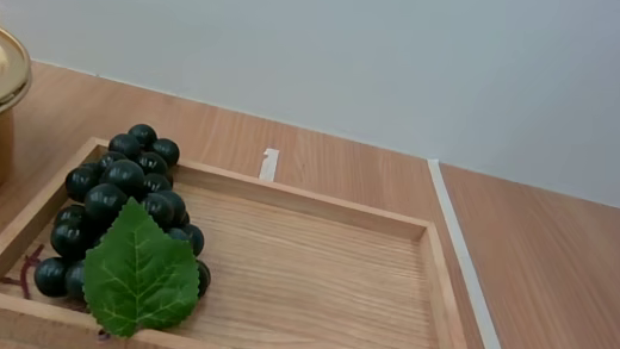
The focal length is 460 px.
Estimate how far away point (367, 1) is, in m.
0.393
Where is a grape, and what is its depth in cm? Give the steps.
Location: (121, 204)
Edge pixels: (91, 217), (116, 187)
Size in pixels = √((116 - 91)² + (217 - 187)²) = 39 px
Physical size ≈ 1.9 cm
Distance = focal length · physical size / size in pixels = 460 · 1.9 / 39 = 22.4 cm
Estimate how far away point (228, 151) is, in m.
0.403
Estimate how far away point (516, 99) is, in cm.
43.4
